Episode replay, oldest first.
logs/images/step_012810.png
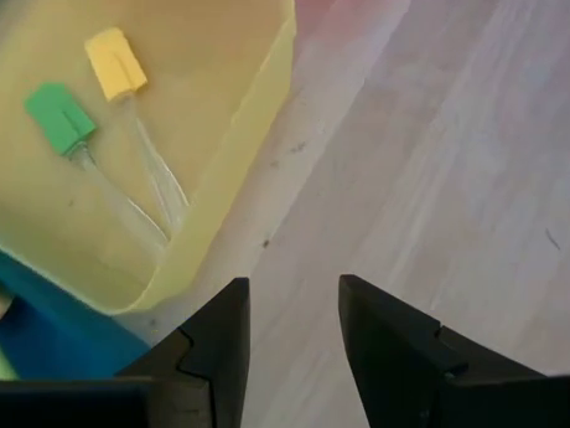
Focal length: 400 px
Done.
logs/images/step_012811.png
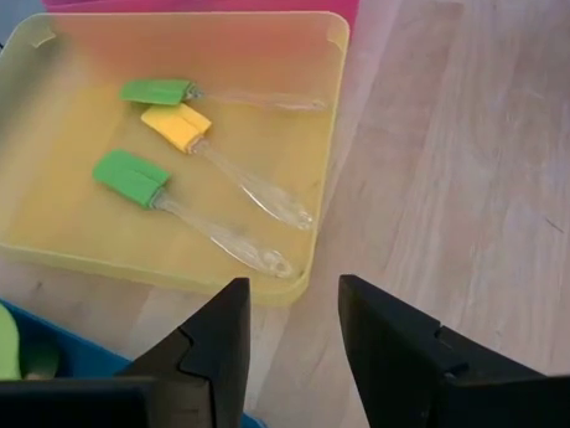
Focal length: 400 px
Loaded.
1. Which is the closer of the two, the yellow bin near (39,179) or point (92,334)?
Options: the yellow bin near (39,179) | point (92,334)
point (92,334)
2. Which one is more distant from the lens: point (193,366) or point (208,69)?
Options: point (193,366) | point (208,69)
point (208,69)
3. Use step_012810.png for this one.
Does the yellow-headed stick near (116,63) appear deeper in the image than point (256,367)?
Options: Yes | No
Yes
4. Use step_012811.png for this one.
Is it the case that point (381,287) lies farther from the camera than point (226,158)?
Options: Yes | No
No
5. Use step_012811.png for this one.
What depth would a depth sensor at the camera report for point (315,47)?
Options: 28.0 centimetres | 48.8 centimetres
28.0 centimetres
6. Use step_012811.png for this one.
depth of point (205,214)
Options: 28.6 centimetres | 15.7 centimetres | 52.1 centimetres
28.6 centimetres
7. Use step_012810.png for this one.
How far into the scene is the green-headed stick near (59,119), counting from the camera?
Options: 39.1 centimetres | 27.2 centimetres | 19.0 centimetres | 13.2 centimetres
27.2 centimetres
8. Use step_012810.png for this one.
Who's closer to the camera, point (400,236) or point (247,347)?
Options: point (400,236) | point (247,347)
point (247,347)
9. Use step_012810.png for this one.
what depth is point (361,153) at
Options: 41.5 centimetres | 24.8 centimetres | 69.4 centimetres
24.8 centimetres
